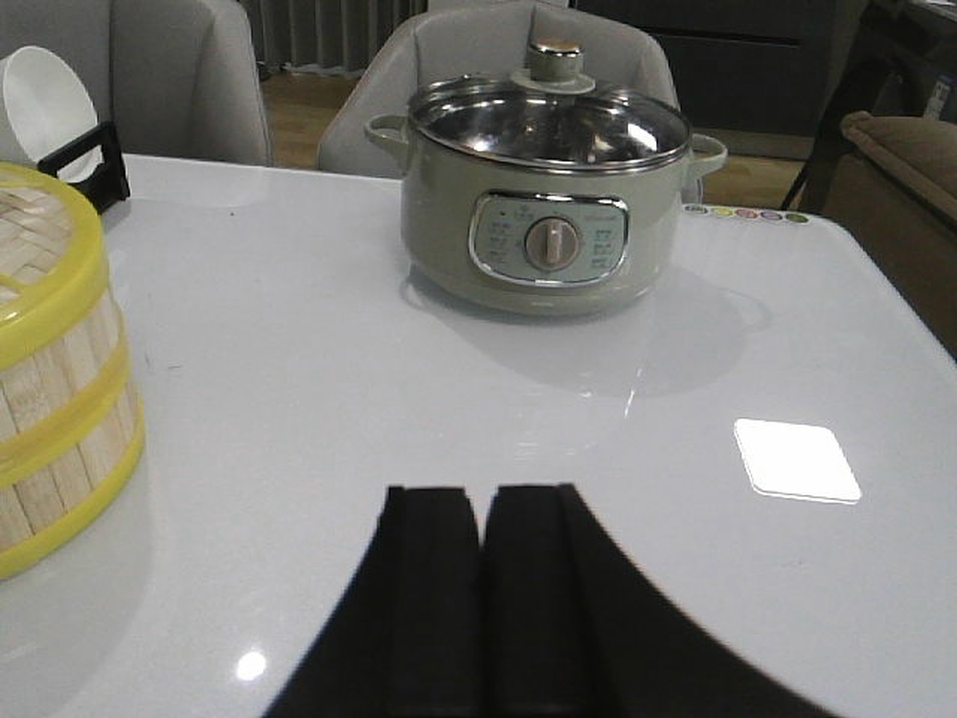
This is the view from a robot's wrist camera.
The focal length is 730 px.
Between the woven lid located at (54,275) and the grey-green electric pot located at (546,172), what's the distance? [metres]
0.317 metres.

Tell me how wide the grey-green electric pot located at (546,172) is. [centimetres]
25.0 centimetres.

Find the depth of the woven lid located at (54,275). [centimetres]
35.8 centimetres.

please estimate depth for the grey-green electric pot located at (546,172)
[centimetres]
52.5 centimetres.

